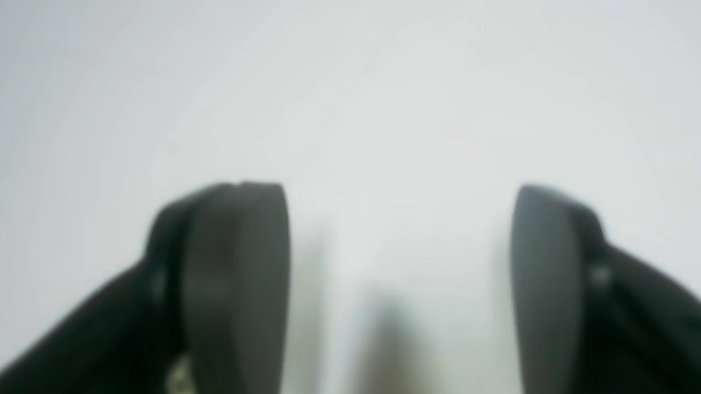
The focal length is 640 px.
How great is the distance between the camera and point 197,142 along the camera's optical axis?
0.201 metres

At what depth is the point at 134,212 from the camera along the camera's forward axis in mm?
193

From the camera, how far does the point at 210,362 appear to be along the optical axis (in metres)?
0.088

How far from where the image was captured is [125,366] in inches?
3.24

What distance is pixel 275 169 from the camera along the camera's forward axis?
19.6cm

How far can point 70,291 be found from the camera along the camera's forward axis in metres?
0.184

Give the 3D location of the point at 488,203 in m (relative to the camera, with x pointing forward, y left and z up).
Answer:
(0.186, -0.041, -0.002)

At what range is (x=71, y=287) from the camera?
184mm

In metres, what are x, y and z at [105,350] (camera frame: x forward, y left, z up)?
(0.079, 0.030, -0.019)

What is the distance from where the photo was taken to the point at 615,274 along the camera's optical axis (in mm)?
82

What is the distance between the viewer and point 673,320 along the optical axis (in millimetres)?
74

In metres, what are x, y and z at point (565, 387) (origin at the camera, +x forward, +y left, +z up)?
(0.086, -0.031, -0.027)
